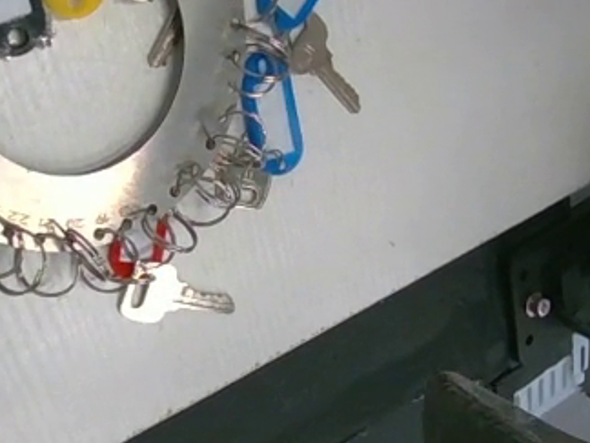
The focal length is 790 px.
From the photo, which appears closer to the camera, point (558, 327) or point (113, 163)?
point (113, 163)

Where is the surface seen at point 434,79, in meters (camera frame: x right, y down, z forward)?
(0.062, -0.064, 0.377)

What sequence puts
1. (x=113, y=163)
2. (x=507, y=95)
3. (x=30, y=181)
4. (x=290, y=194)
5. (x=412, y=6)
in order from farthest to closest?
1. (x=507, y=95)
2. (x=412, y=6)
3. (x=290, y=194)
4. (x=113, y=163)
5. (x=30, y=181)

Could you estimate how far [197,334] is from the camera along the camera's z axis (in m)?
0.320

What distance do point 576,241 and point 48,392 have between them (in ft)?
0.989

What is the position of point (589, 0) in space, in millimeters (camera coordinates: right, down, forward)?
(148, -111, 434)

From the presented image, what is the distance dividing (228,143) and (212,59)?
0.104ft

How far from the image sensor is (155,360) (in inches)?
12.20

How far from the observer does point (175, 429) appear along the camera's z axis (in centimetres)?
32.2

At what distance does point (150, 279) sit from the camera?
29.8cm

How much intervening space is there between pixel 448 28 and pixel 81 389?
0.752 feet

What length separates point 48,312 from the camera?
279 mm

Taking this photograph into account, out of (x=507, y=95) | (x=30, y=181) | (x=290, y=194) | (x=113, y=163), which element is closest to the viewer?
(x=30, y=181)

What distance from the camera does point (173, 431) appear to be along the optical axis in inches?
12.67

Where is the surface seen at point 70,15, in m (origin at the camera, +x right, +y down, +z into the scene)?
(-0.076, -0.069, 0.266)

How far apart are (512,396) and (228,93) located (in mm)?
254

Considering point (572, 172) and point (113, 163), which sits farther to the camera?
point (572, 172)

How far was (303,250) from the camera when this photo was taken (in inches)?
13.66

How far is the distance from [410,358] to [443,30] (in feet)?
0.512

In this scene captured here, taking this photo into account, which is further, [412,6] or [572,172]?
[572,172]

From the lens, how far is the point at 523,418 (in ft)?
0.388

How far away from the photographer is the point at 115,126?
287mm

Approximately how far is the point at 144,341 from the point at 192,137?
3.20 inches
